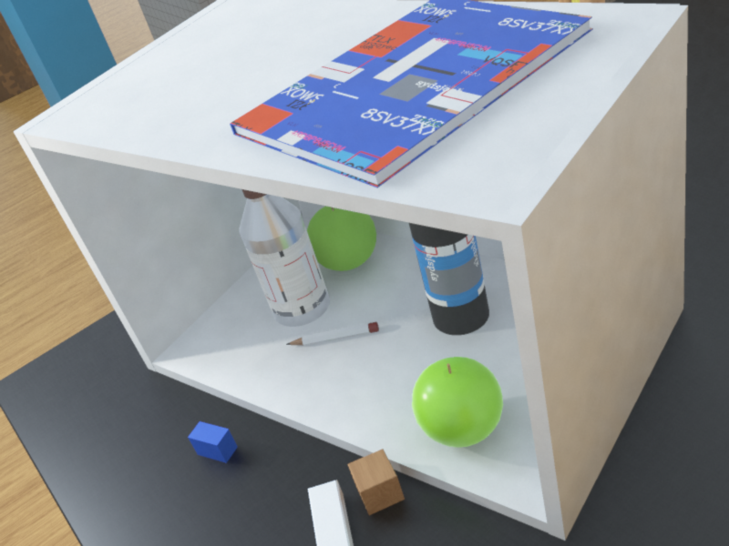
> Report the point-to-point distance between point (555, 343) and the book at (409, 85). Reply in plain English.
roughly 214 mm
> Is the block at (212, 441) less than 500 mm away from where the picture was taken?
No.
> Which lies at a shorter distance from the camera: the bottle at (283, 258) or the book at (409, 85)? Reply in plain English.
Looks like the book.
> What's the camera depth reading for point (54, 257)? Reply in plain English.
I'd say 2431 mm.
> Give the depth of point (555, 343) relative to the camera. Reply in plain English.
About 525 mm from the camera.
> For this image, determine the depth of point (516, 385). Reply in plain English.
It's 749 mm away.
